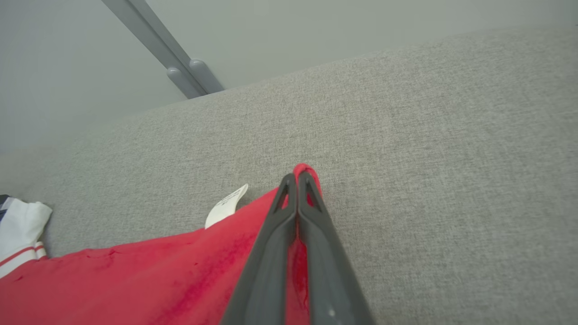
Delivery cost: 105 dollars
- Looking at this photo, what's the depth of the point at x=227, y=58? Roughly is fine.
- about 0.54 meters
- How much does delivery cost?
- 105 dollars
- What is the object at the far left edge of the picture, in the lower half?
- White fabric with a red stripe
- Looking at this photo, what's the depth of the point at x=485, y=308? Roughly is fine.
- about 0.10 meters
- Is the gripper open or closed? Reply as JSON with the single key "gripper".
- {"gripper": "closed"}
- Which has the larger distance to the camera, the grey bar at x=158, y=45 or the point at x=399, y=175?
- the grey bar at x=158, y=45
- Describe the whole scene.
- A dark grey gripper reaches in from the bottom and meets a piece of red cloth. The cloth lies on a grey, fabric-textured surface, with some white material beside it. A pale grey background and a grey bar-like part can be seen at the top left.
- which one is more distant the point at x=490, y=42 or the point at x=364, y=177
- the point at x=490, y=42
